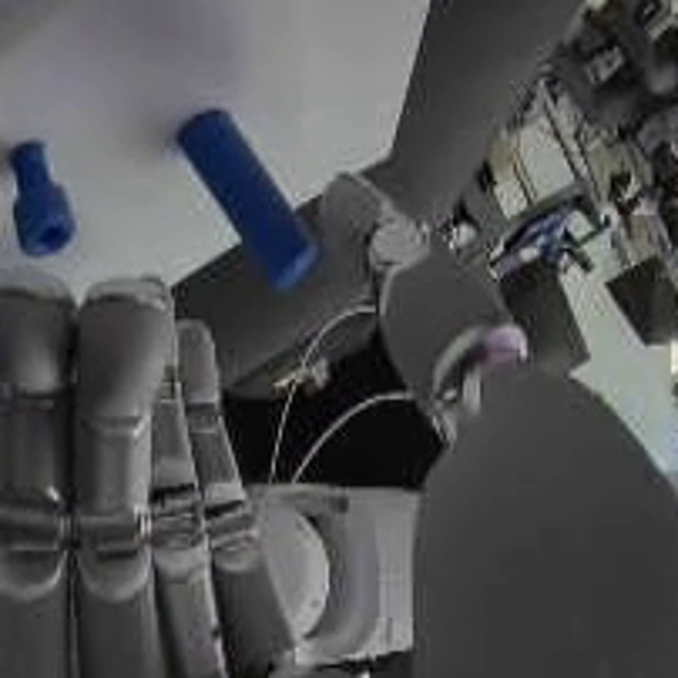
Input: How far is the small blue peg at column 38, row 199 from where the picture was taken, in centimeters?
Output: It's 8.5 centimeters away.
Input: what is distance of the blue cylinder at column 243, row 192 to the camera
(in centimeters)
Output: Somewhere near 11.7 centimeters.
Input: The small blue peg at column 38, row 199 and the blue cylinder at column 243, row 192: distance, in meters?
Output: It's about 0.051 meters.
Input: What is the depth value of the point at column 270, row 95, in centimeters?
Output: Approximately 13.9 centimeters.
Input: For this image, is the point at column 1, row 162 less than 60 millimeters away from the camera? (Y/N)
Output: N
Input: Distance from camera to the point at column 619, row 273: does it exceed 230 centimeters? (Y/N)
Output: Y
